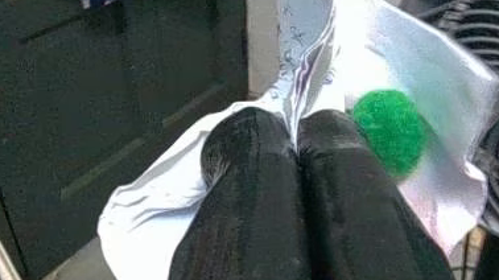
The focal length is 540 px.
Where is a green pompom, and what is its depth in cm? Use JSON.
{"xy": [387, 118], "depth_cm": 11.8}
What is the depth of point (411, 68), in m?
0.12
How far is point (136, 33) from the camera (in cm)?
118.0
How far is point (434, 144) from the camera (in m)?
0.12
